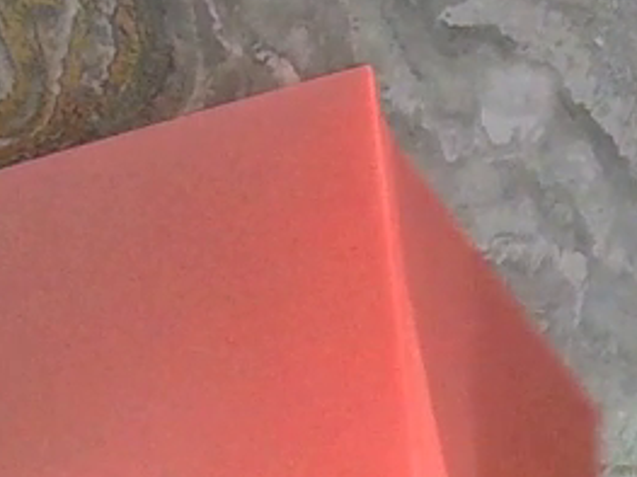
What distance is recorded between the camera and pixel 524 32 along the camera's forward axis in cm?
16.9

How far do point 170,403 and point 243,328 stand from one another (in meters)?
0.01

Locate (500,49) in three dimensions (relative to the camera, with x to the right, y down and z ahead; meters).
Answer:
(0.032, -0.033, 0.164)

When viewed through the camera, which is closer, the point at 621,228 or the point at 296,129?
the point at 296,129

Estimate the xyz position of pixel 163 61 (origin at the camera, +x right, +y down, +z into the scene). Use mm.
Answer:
(-18, -21, 117)

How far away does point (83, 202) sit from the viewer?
0.11 metres

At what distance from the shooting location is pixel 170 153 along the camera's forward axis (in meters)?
0.12

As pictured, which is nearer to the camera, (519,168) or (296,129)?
(296,129)

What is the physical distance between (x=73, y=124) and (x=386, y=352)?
5.9 centimetres

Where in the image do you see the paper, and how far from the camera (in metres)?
(88, 461), 0.117 metres

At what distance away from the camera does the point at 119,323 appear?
0.12 m

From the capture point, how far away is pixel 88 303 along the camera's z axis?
0.374ft

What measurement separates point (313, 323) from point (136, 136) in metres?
0.04

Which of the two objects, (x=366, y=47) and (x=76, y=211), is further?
(x=366, y=47)

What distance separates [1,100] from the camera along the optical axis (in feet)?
0.34

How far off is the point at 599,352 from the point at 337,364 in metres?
0.09

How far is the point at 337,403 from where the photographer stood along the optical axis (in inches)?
5.59

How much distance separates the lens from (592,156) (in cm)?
19.3
